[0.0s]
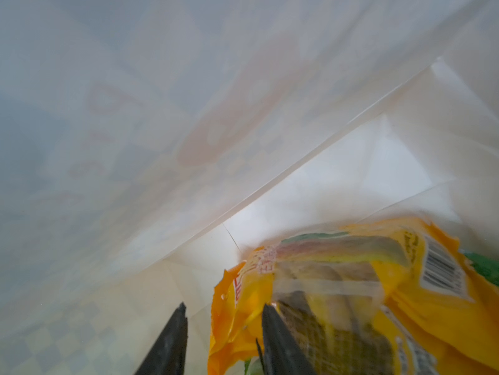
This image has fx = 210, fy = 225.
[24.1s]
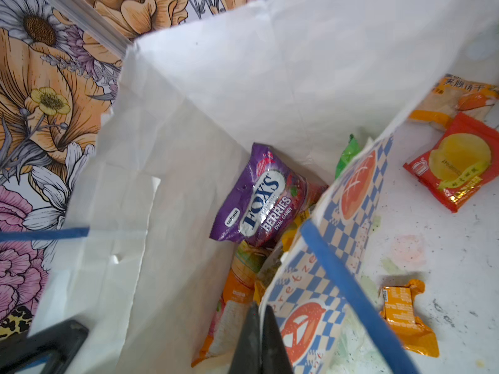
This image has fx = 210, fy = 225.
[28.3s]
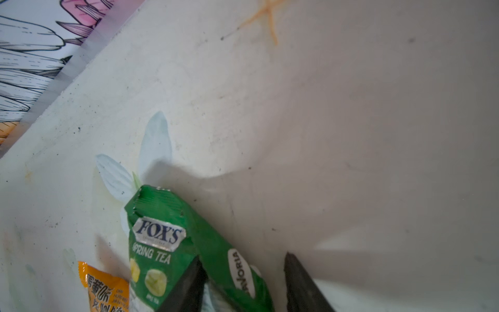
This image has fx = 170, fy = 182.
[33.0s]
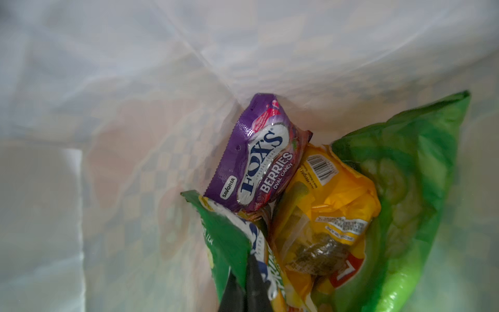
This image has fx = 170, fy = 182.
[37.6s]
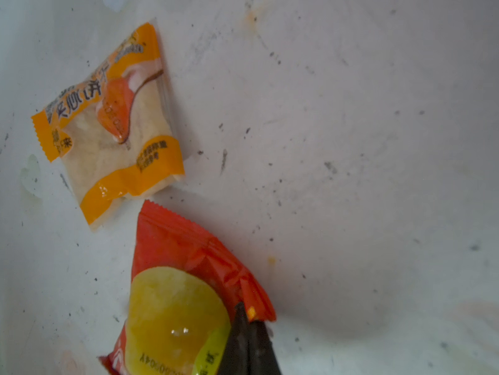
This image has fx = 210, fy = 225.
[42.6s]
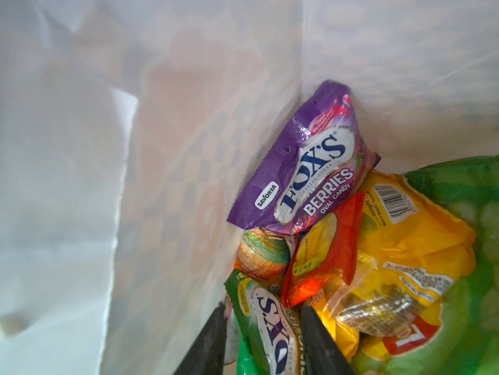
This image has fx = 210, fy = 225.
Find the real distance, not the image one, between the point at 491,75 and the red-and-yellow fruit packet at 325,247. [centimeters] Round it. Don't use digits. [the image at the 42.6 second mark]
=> Fourteen centimetres
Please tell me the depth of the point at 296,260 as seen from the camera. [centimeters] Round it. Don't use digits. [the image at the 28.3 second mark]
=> Eight centimetres
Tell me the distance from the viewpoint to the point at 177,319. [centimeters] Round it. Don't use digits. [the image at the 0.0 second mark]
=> Seven centimetres
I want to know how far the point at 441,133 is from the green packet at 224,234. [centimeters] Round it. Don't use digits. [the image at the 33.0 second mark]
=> Fourteen centimetres
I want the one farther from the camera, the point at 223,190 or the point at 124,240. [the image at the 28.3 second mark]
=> The point at 124,240
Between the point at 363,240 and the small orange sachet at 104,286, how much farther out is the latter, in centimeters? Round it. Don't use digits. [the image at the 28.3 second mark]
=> Eight centimetres
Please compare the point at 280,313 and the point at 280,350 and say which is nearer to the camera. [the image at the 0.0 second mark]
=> The point at 280,350
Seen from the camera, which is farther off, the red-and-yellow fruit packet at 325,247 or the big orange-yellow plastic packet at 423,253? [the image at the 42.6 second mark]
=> The red-and-yellow fruit packet
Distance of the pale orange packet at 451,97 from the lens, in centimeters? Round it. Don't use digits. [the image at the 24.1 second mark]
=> Twenty-nine centimetres
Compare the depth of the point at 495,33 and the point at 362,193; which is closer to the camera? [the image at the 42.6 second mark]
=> The point at 495,33
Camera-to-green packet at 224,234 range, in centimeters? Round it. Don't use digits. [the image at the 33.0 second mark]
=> Nine centimetres
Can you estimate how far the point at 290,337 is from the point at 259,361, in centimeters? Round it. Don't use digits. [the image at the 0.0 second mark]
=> Seven centimetres
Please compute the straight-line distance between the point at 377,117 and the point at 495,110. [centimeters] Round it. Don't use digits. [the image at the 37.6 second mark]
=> Three centimetres
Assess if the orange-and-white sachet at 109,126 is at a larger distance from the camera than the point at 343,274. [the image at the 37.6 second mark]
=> Yes
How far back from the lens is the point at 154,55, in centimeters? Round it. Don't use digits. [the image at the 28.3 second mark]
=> Twelve centimetres
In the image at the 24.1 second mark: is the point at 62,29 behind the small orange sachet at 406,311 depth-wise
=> Yes
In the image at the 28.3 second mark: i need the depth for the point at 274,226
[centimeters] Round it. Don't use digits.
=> Ten centimetres
